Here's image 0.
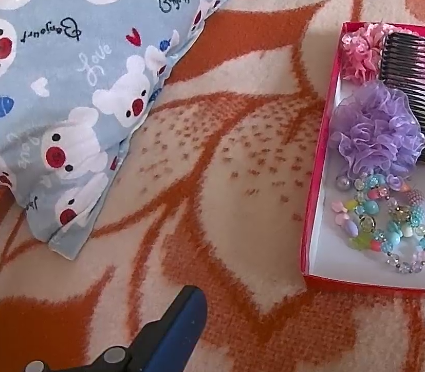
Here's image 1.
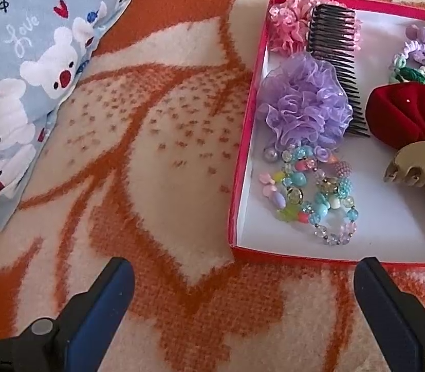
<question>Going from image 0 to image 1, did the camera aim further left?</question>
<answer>No.</answer>
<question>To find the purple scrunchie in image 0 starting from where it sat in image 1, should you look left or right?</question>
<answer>Right.</answer>
